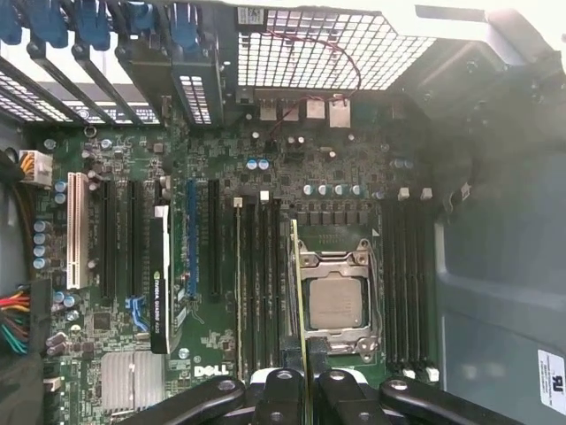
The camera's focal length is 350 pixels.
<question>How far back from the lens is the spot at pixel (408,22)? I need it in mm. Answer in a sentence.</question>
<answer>The distance from the camera to the spot at pixel (408,22) is 164 mm.</answer>
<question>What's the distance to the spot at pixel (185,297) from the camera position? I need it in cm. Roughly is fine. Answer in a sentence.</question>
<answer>The distance between the lens and the spot at pixel (185,297) is 25 cm.</answer>
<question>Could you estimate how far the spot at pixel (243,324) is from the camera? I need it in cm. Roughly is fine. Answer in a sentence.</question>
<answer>From where the picture was taken, the spot at pixel (243,324) is about 28 cm away.</answer>
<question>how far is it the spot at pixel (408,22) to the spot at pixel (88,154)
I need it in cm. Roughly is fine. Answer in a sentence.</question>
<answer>The direct distance between the spot at pixel (408,22) and the spot at pixel (88,154) works out to 23 cm.</answer>
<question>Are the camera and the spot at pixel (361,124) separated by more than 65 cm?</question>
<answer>No</answer>
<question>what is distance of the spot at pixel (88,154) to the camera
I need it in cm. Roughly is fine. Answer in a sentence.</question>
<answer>The range from the camera to the spot at pixel (88,154) is 26 cm.</answer>
